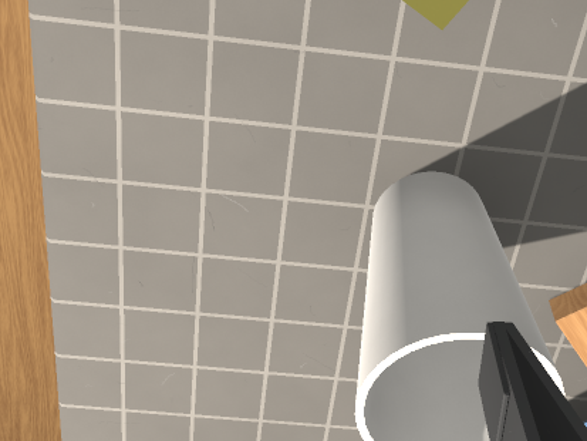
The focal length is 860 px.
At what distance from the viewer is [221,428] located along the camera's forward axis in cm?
47.5

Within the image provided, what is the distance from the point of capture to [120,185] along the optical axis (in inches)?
15.13

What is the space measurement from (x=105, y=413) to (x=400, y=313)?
0.231m

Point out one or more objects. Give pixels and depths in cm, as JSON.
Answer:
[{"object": "cup", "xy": [425, 302], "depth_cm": 29.5}]

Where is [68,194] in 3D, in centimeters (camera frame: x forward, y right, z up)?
(38.8, -9.9, 1.2)

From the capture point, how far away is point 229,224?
15.53 inches

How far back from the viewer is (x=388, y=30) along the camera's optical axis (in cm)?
33.7

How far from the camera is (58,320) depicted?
0.432 m

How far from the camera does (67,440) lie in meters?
0.483

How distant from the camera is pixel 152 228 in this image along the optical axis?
39.7 cm

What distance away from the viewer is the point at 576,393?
0.452 metres

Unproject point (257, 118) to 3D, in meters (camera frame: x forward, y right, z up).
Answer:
(0.362, -0.015, 0.043)
